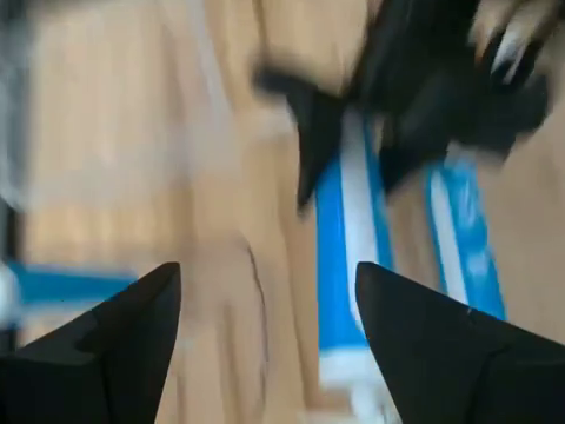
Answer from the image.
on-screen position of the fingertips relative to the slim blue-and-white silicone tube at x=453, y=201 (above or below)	Below.
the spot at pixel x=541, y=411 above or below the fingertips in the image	Below.
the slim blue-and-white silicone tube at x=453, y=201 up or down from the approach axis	Down.
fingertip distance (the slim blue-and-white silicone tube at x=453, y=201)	0.32 m.
